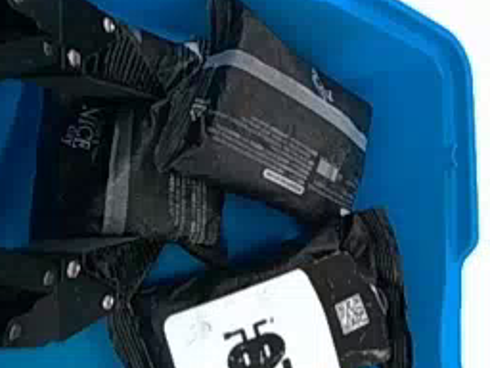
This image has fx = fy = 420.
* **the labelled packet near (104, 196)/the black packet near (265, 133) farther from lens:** The black packet.
